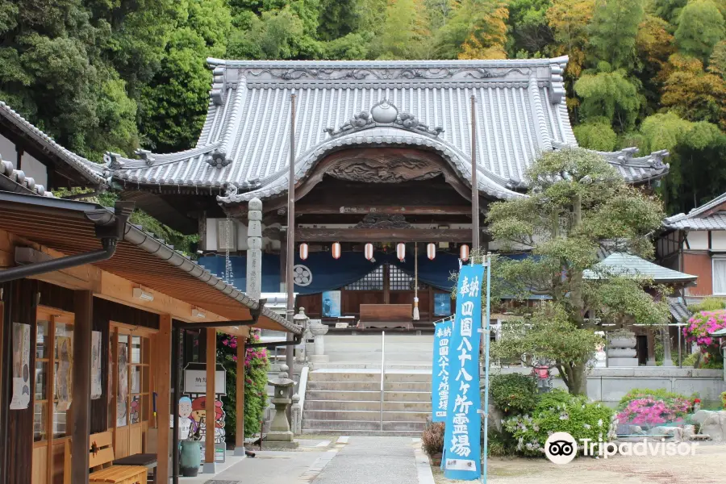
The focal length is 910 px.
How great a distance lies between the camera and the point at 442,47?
4275cm

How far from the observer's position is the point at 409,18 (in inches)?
1662

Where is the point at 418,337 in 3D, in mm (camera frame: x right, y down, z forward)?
(1453, 2514, 23969)

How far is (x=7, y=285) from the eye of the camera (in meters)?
6.61

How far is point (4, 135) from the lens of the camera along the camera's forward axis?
14.6 metres

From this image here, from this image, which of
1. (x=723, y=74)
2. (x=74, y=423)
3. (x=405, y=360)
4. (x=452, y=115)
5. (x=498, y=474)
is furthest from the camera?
(x=723, y=74)

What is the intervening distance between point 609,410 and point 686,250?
661 inches

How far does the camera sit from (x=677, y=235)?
2939 cm

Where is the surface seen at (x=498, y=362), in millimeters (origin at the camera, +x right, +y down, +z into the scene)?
(2377, 2121, 16031)

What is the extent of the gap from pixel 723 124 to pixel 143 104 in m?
22.4

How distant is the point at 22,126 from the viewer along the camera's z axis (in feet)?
45.1

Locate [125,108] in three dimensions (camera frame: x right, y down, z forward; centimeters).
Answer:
(-747, -420, 2864)

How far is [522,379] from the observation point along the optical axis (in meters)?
14.1

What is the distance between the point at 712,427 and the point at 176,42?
87.1 ft

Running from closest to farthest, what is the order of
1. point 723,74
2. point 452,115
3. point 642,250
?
1. point 642,250
2. point 452,115
3. point 723,74

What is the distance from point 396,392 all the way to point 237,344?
18.6ft

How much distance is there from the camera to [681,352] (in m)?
22.4

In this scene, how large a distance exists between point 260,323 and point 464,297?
304 centimetres

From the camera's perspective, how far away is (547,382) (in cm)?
1487

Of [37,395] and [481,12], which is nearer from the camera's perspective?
[37,395]

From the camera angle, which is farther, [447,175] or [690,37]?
[690,37]

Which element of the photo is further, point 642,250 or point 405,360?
point 405,360

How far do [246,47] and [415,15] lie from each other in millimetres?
8373
